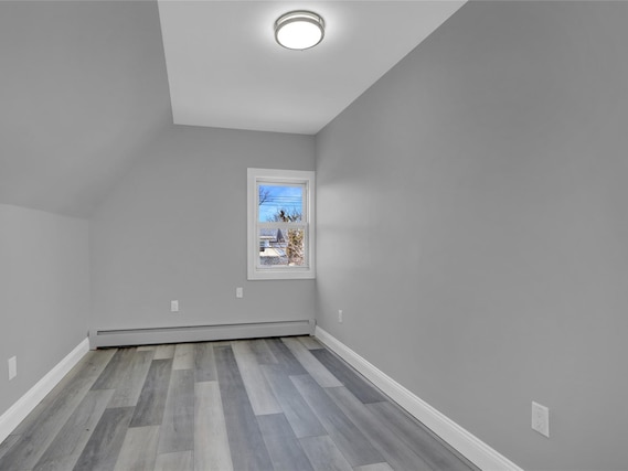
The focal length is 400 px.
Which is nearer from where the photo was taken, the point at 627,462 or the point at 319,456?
the point at 627,462

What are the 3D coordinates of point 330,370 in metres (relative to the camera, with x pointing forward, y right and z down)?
(3.33, 0.14, 1.12)

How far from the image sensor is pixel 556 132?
159 centimetres

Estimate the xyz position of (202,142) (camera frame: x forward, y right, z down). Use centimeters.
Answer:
(424, -120, -99)

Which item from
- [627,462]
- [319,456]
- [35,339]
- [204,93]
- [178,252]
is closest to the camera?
[627,462]

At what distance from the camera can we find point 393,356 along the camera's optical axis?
2794 millimetres

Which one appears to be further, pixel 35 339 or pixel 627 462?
pixel 35 339

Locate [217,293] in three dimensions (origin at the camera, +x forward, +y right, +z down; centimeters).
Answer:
(427, -104, 63)

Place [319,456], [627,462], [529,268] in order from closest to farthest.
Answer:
[627,462], [529,268], [319,456]

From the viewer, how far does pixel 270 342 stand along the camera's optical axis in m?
4.19

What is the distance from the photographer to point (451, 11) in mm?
2164

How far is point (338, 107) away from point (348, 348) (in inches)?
85.6

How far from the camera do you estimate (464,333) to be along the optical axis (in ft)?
6.94

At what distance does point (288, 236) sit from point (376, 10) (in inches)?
112

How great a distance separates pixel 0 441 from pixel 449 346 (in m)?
2.46

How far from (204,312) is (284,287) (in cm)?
90

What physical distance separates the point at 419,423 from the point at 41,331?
8.45ft

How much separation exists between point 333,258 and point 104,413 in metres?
2.31

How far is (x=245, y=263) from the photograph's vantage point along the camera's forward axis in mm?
4371

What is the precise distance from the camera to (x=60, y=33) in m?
1.54

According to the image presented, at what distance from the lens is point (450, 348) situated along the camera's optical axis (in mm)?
2213

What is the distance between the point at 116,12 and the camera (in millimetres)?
1778

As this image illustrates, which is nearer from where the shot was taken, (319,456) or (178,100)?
(319,456)
